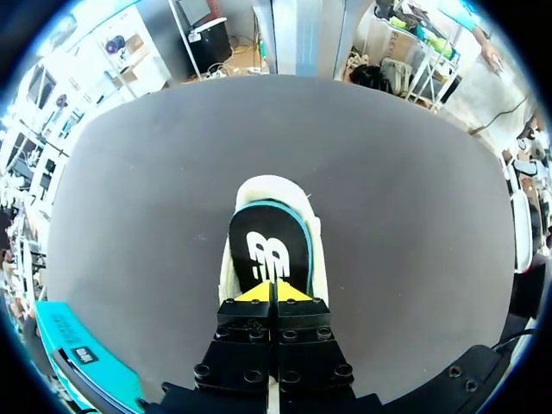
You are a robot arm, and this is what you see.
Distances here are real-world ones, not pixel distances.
[request] Give me the direct distance from pixel 245,245 to pixel 318,274. Roughly is fine.
[reply] 2 inches.
[request] Give me the direct distance from pixel 143,282 to pixel 361,161. Roughly is fine.
[reply] 15 inches.
[request] Give me the direct distance from pixel 253,321 to pixel 358,216. Roughly is fine.
[reply] 8 inches.
[request] Out of pixel 328,72 and pixel 361,161, which one is the farther away?
[reply] Pixel 328,72.
[request] From the camera's point of view, is pixel 358,216 more than 4 inches away? Return a boolean.
[reply] True
[request] What's the distance from my viewpoint to pixel 245,245? Roughly is fine.
[reply] 5 inches.
